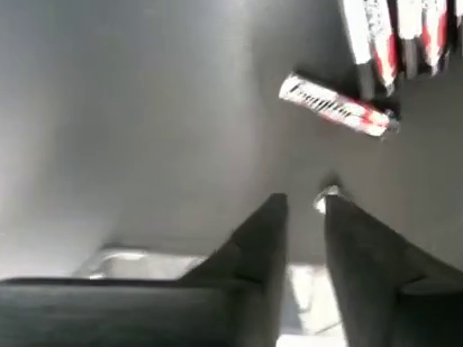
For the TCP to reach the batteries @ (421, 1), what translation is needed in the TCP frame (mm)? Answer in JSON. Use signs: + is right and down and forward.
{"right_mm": 33, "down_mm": -60, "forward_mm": 17}

